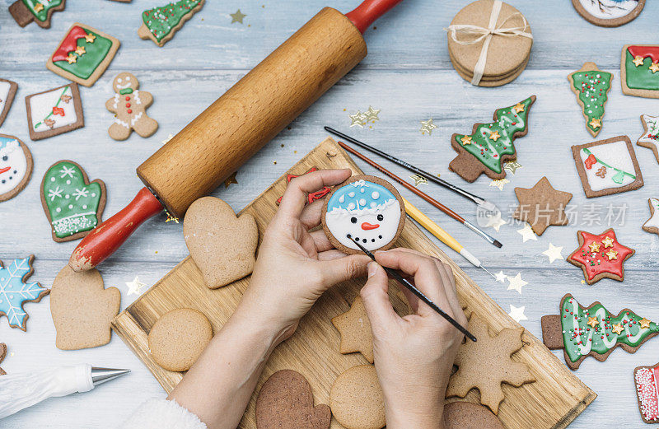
- width across the gingerbread star cookie at [488, 365]: 7 cm
- width across the snowman face cookie at [363, 214]: 7 cm
- distance from camera to the green christmas tree cookie at [491, 143]: 78 cm
- object length the green christmas tree cookie at [491, 143]: 11 cm
- real length of the paintbrush at [418, 171]: 19 cm
